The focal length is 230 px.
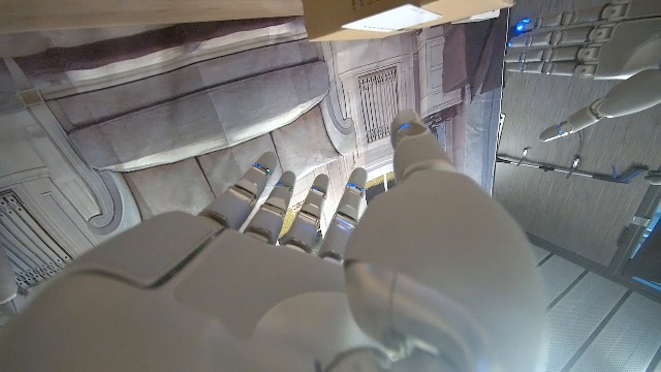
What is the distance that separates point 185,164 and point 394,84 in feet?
2.085

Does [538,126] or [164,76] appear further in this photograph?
[538,126]

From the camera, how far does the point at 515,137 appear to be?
1959 mm

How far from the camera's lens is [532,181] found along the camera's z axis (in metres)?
1.938

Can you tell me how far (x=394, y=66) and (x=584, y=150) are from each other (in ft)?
5.898

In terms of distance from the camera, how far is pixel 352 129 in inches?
28.46

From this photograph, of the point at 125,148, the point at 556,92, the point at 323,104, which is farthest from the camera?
the point at 556,92

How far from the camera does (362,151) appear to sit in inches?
29.87

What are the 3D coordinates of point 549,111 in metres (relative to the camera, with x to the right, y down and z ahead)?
(1.612, -0.566, 1.700)

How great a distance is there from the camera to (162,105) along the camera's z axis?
1.647 feet

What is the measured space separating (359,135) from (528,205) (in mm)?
2086

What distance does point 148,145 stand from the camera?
20.16 inches

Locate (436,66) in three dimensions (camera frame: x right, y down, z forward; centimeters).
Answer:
(36.3, -41.0, 80.0)

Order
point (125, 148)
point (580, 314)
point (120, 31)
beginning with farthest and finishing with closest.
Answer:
point (580, 314), point (125, 148), point (120, 31)

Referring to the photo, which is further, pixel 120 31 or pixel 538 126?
pixel 538 126

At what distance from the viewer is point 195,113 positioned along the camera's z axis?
0.517 metres

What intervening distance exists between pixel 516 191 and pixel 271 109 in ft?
7.747

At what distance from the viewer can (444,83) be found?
32.98 inches

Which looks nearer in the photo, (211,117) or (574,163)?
(211,117)

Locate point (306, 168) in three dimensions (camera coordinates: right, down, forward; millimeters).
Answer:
(-79, -69, 689)

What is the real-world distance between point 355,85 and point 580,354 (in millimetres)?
1867

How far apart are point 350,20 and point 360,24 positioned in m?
0.013

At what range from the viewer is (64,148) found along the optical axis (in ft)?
1.460
